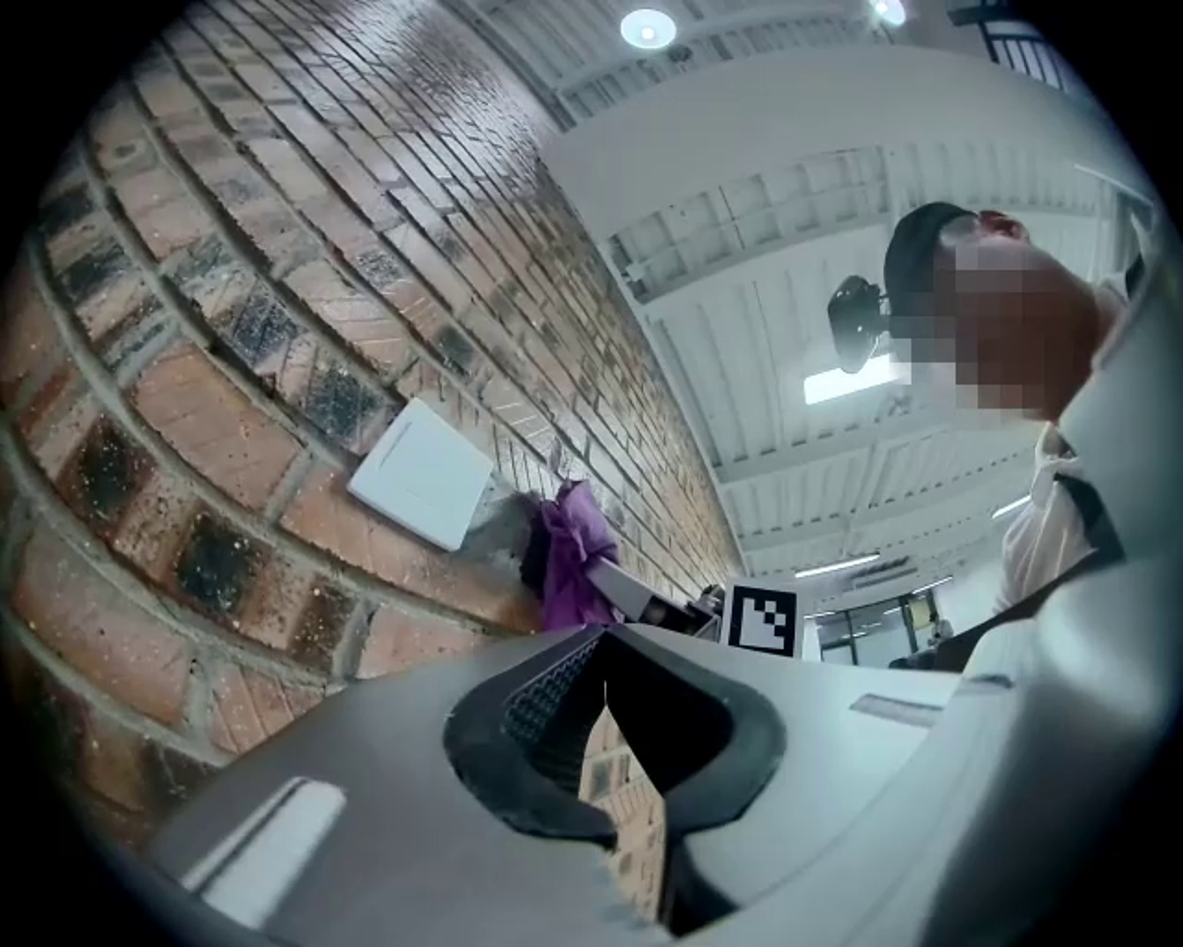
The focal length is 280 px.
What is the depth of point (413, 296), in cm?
21.0
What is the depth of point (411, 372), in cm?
20.1
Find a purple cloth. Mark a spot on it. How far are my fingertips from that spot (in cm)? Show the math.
Where the fingertips would meet: pixel (613, 602), depth ≈ 11.0 cm
Purple cloth: pixel (573, 518), depth ≈ 25.4 cm
Ahead = object depth − fingertip depth = 25.4 − 11.0 = 14.4 cm
Right of the fingertips ≈ -2.6 cm
Down from the fingertips ≈ -1.2 cm
Straight-line distance = √(ahead² + right² + down²) = √(14.4² + (-2.6)² + (-1.2)²) = 14.7 cm
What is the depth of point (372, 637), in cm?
13.0
